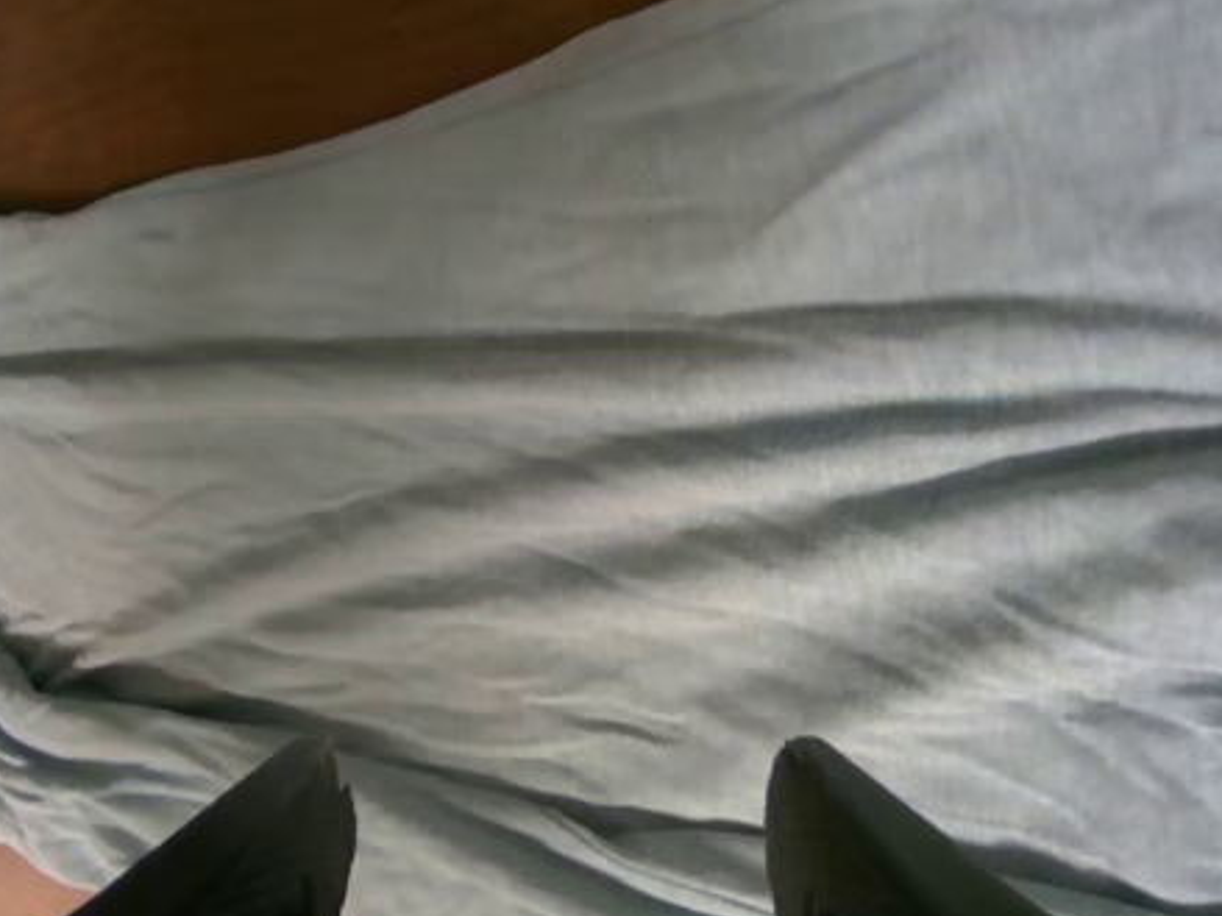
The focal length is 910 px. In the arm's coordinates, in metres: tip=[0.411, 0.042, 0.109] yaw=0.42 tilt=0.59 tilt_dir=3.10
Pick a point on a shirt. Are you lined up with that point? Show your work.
Shirt: at (591, 432)
Where the gripper would land: (835, 536)
Error right in the image ≈ -0.059 m
Error up in the image ≈ 0.018 m
Image right, in the arm's axes = (cos(yaw), sin(yaw)) = (cos(0.42), sin(0.42)) = (0.913, 0.408)
Image up, in the arm's axes = (-sin(yaw), cos(yaw)) = (-0.408, 0.913)
Move = error right × image right + error up × image up = -0.059 × (0.913, 0.408) + 0.018 × (-0.408, 0.913) = (-0.061, -0.008) m
Goal = tip + move = (0.411, 0.042) + (-0.061, -0.008) = (0.350, 0.034) m
Distance to move = √((-0.061)² + (-0.008)²) = 0.062 m
Lined up (within 0.02 m)? 0.062 ≥ 0.02, so no
